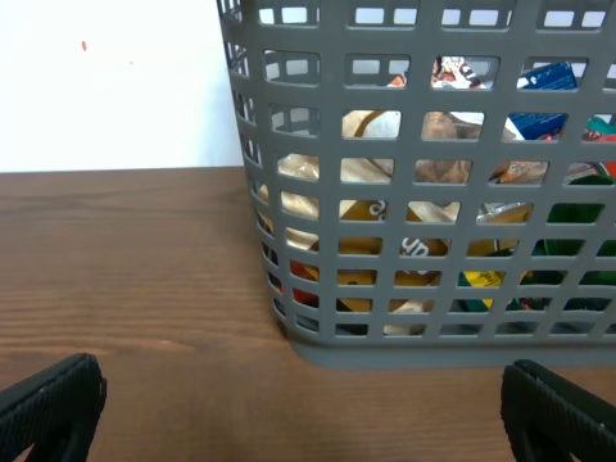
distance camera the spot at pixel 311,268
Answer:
0.25 metres
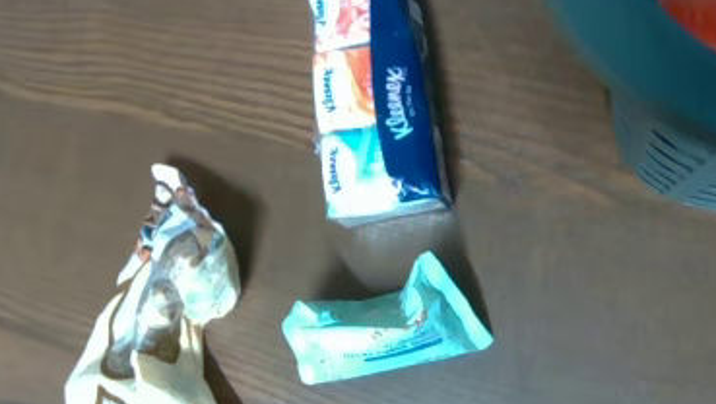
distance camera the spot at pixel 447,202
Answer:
0.41 metres
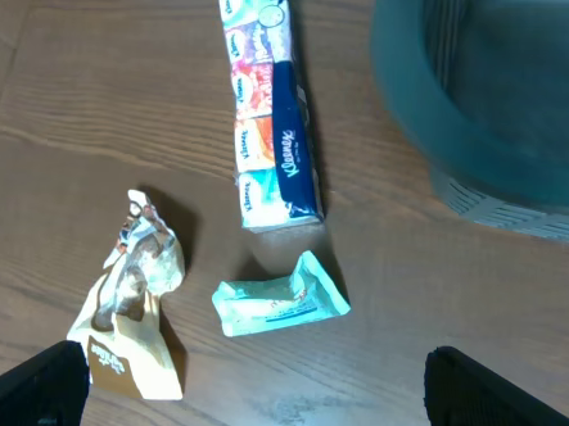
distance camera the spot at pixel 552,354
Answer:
0.37 metres
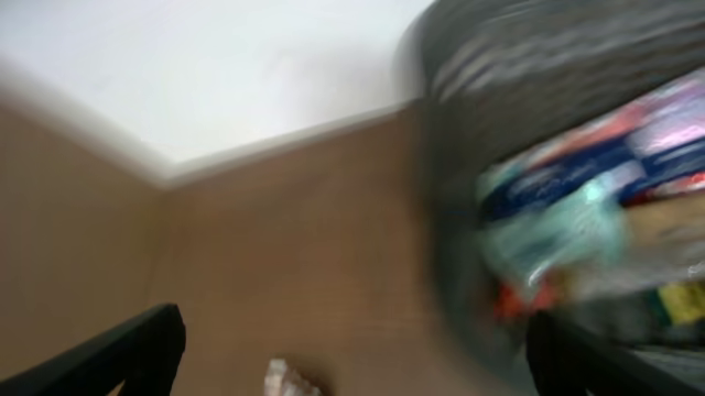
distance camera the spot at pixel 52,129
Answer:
0.57 metres
